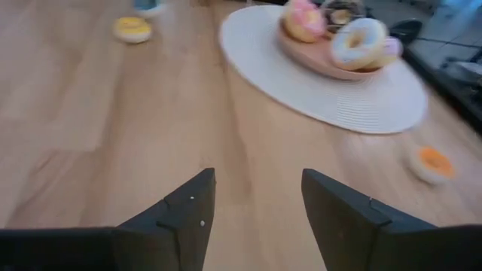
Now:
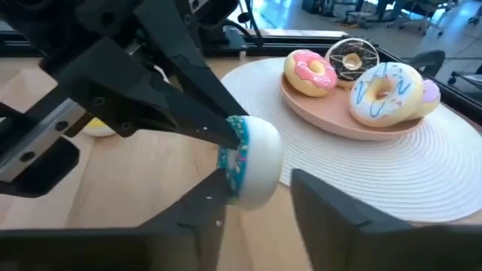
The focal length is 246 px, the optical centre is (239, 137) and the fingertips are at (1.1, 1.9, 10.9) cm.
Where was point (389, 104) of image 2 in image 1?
[358, 51]
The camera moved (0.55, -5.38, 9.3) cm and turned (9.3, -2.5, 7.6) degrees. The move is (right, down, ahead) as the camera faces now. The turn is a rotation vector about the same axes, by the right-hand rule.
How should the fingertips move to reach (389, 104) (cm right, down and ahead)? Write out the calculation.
Match in image 1: (358, 51)
Lens distortion: small
With the camera's turn undone = (358, 51) rotated by (-9.3, 2.5, -7.6) degrees = (356, 77)
Disparity in x = 356 - 389 = -33 px
Pixels from centre = 356 - 239 = 117 px
Depth = (focal length * move right - pixels from centre * move ahead) / disparity = (246 * 0.55 - 117 * 9.3) / (-33) = (135.3 - 1088.1) / (-33) = -952.8 / (-33) = 28.9 cm
Right of the camera: about 17.8 cm
Down from the camera: about -4.0 cm
Offset = (right, down, depth) - fingertips = (17.8, -4.0, 28.9) - (1.1, 1.9, 10.9) = (16.7, -5.9, 18.0) cm
Between the fingers? no
